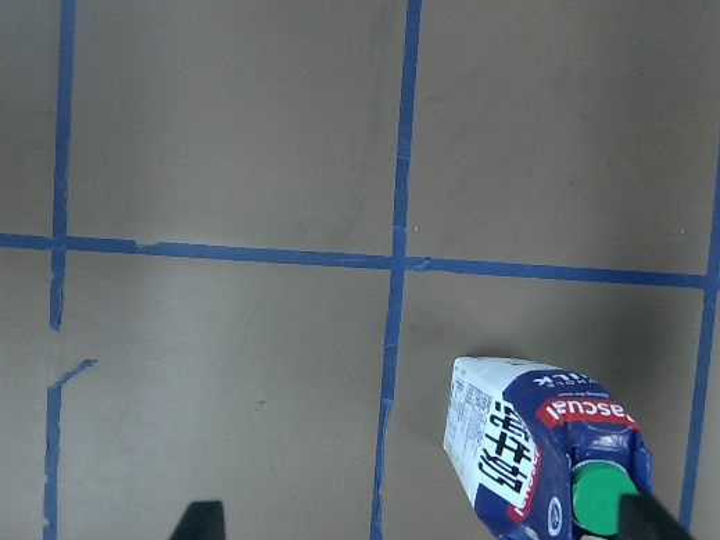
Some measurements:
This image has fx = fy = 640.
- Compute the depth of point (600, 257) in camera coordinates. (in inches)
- Around 18.7 in.
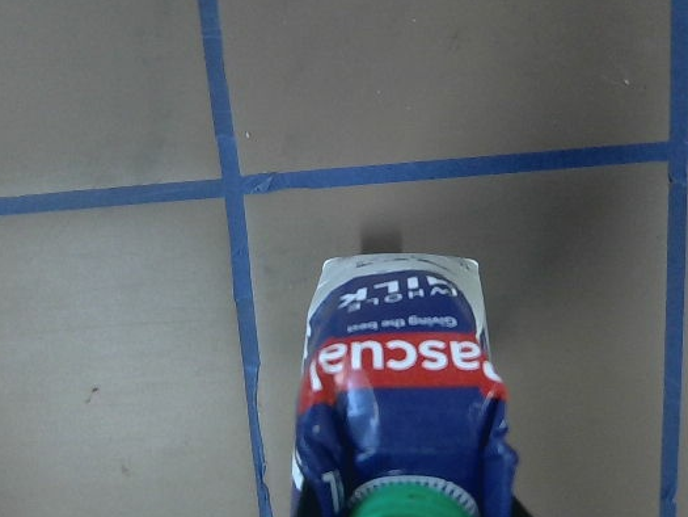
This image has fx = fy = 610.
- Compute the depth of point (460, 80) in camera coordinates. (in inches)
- Around 12.4 in.
